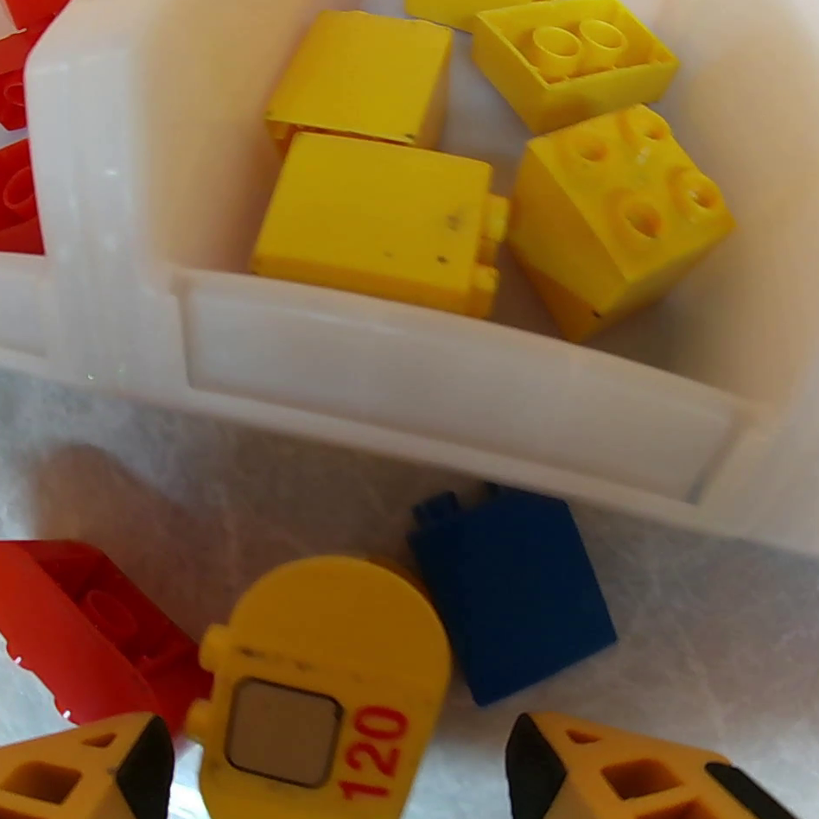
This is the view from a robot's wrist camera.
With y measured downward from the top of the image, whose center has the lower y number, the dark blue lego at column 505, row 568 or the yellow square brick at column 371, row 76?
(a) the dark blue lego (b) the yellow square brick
(b) the yellow square brick
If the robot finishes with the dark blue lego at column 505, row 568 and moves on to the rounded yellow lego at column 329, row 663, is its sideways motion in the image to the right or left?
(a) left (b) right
(a) left
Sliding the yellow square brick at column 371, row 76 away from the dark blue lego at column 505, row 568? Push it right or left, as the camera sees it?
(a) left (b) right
(a) left
